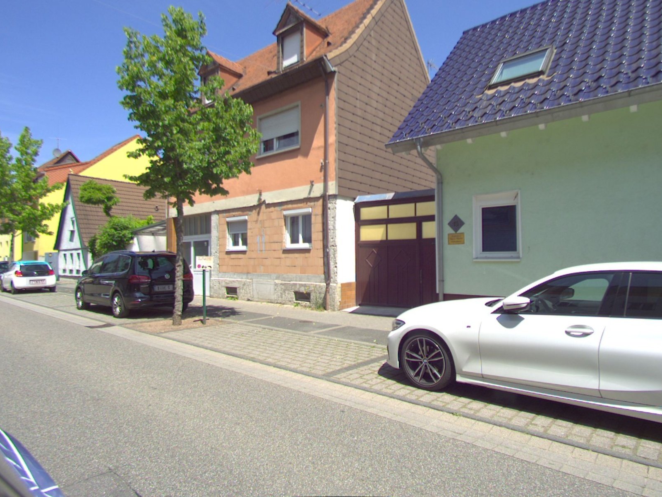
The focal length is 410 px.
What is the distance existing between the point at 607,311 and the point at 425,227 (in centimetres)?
774

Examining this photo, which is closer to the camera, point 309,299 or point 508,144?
point 508,144

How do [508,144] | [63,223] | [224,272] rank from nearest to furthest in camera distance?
1. [508,144]
2. [224,272]
3. [63,223]

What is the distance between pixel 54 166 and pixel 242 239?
33925mm

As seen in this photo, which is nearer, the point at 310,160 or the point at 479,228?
the point at 479,228

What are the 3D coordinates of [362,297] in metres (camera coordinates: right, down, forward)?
(0.95, 1.43, 12.29)

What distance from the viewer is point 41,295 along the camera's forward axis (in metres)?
18.2

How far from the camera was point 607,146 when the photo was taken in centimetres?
739

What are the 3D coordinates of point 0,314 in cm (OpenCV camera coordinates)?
(-909, 176, 1165)

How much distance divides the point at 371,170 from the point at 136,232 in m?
13.3

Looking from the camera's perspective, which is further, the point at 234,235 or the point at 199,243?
the point at 199,243

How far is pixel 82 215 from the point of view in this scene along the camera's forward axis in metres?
26.2

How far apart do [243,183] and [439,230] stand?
23.8 feet

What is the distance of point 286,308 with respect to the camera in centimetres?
1215

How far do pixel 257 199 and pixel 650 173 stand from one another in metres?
10.7

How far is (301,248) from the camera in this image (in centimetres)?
1269

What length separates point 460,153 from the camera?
30.5ft

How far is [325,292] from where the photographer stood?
12.0m

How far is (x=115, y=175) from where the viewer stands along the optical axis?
35.7 metres

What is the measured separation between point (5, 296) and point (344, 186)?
1539 centimetres

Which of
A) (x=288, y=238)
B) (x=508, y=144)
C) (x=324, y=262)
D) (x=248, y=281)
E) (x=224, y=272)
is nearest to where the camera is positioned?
(x=508, y=144)

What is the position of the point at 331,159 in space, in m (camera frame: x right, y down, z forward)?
(0.01, -2.48, 11.90)

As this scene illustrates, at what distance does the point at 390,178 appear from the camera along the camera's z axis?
14.0 metres
